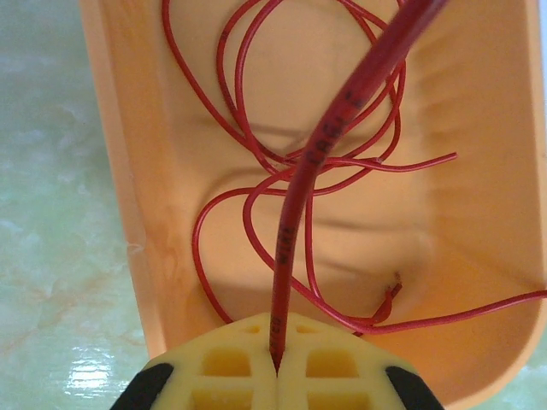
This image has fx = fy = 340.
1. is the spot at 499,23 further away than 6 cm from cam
yep
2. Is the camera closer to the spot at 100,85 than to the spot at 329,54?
yep
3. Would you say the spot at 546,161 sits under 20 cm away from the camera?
yep
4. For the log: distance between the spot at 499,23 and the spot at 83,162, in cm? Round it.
19
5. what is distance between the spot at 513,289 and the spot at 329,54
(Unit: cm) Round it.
14
